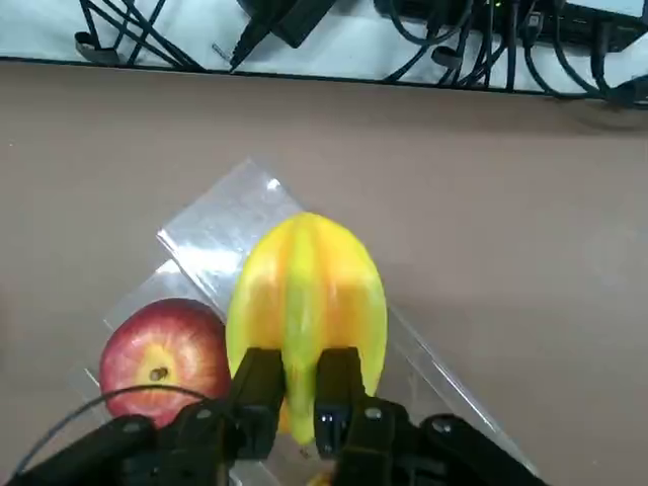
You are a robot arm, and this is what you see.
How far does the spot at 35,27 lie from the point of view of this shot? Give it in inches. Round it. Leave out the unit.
15
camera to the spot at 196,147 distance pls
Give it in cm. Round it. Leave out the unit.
38
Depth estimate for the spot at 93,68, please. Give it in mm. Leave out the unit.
383
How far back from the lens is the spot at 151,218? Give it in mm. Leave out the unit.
372
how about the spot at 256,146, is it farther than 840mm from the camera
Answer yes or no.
no
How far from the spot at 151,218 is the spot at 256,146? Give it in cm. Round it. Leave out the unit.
12
